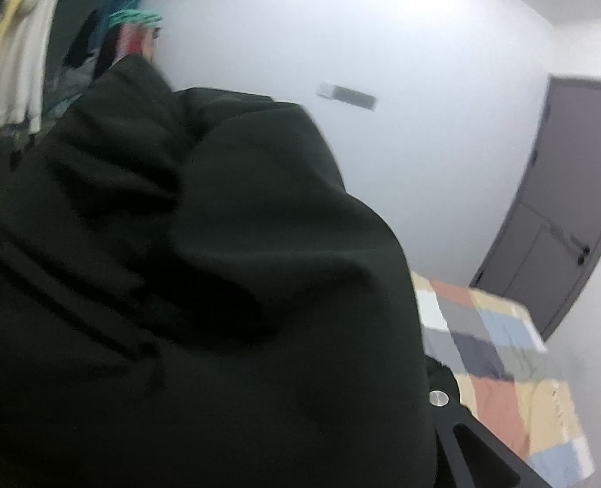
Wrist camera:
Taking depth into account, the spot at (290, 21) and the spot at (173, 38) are 80 cm apart.
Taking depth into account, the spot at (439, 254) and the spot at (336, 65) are 148 cm apart.
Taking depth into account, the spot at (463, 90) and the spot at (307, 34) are 101 cm apart.
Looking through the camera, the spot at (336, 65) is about 134 cm away.
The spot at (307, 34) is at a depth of 126 cm.
